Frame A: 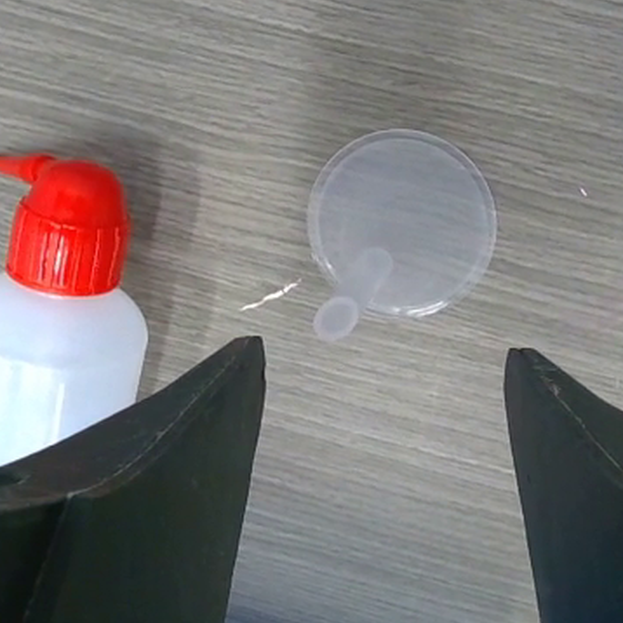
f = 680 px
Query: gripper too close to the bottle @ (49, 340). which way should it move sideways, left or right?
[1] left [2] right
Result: 2
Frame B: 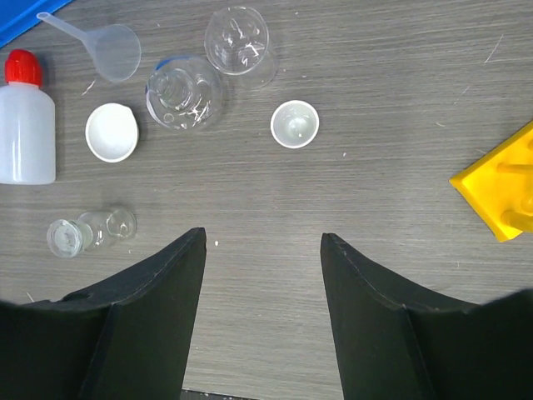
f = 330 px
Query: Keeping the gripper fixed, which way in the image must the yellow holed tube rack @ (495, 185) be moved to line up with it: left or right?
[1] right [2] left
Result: 2
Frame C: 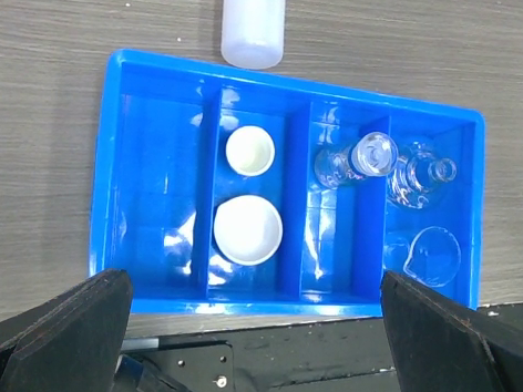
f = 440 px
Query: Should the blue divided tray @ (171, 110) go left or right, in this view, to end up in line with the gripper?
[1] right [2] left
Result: 1
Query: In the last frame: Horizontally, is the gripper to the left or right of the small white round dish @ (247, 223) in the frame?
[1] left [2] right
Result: 2
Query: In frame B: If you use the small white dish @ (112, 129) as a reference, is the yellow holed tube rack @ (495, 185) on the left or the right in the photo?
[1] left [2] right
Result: 2
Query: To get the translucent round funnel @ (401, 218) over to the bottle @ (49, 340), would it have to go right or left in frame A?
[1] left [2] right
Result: 1
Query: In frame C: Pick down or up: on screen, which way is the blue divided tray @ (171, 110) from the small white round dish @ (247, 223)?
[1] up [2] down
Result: 1
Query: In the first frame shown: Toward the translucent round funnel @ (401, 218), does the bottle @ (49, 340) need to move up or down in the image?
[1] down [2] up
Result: 2
